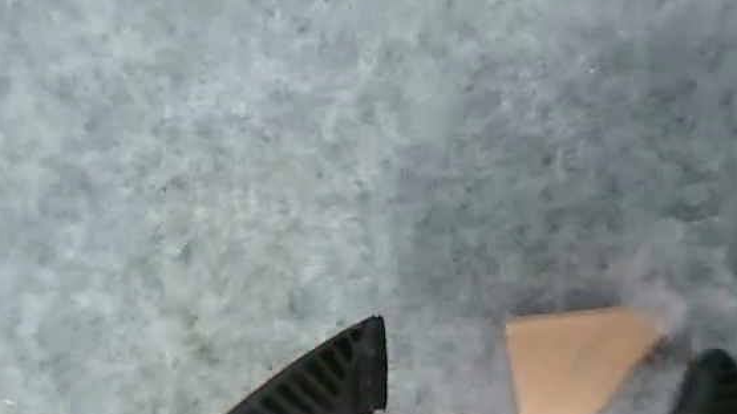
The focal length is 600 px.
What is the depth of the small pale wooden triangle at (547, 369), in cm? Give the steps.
Real size ≈ 2.3 cm
Edge pixels: (507, 335), (597, 411)
Size in pixels = √((597 - 507)² + (411 - 335)²) = 118 px
Distance = focal length · real size / size in pixels = 600 · 2.3 / 118 = 11.7 cm
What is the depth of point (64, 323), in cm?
15.9
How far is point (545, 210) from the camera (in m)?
0.128
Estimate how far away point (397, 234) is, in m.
0.136
